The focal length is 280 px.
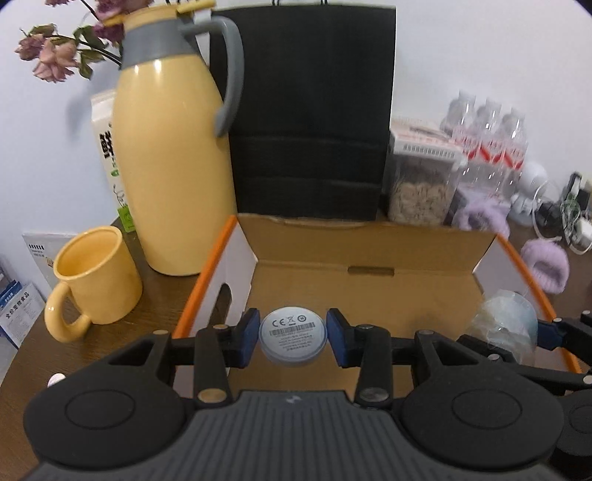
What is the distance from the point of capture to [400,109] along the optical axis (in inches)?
16.62

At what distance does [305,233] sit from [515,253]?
0.254 meters

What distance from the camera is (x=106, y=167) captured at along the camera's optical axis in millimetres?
335

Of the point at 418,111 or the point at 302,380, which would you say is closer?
the point at 302,380

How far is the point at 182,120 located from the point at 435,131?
0.359 meters

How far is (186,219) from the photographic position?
0.286 meters

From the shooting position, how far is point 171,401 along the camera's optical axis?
0.054 metres

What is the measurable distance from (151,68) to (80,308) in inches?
10.38

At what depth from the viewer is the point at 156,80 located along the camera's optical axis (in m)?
0.206

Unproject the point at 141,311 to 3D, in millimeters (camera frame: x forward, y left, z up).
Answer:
(279, 177, -74)

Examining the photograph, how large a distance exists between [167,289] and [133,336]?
75 millimetres

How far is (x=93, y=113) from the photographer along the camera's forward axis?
0.289m

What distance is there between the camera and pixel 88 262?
277mm

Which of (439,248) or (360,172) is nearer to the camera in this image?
(439,248)

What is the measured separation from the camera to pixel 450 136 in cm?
40.3

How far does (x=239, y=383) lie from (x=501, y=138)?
57.1 cm

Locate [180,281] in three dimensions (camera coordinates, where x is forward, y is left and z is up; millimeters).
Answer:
(319, 140, -43)

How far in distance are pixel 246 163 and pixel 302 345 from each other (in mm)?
332

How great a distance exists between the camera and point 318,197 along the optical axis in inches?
16.39

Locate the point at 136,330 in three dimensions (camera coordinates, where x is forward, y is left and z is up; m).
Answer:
(0.258, 0.172, -0.091)

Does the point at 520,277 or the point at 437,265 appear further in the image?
the point at 437,265

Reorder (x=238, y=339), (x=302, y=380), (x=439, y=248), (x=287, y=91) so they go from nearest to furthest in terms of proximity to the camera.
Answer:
(x=238, y=339)
(x=302, y=380)
(x=439, y=248)
(x=287, y=91)

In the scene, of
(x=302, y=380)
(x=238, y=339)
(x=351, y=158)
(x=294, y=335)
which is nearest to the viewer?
(x=238, y=339)
